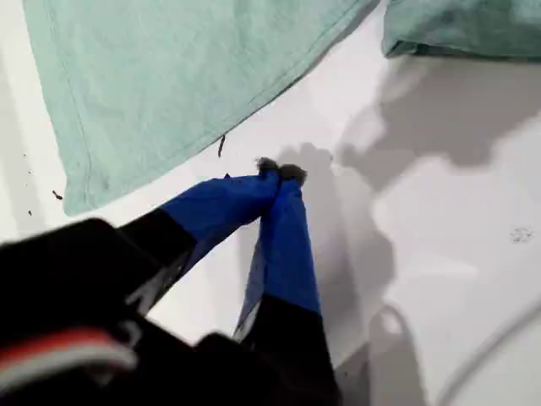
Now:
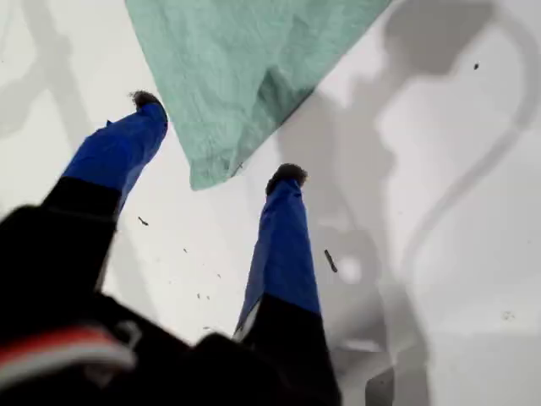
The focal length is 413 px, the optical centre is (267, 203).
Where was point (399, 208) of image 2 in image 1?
[334, 107]
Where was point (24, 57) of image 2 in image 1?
out of view
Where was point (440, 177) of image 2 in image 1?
[378, 48]
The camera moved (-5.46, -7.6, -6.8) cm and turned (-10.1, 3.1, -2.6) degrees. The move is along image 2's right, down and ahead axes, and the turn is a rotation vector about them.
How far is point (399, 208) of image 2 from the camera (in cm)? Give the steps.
Match in image 1: (334, 107)
Lens distortion: small
With the camera's turn undone = (334, 107) rotated by (10.1, -3.1, 2.6) degrees = (321, 30)
Shift in y = 30 - 208 = -178 px
Pixels from centre = 30 - 203 = -173 px
Depth = (focal length * move down - pixels from centre * move ahead) / shift = (413 * (-7.6) - (-173) * (-6.8)) / (-178) = (-3138.8 - 1176.4) / (-178) = -4315.2 / (-178) = 24.2 cm
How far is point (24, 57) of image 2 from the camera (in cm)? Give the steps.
Match in image 1: out of view, so can't triangulate
Estimated depth ≈ 36.0 cm
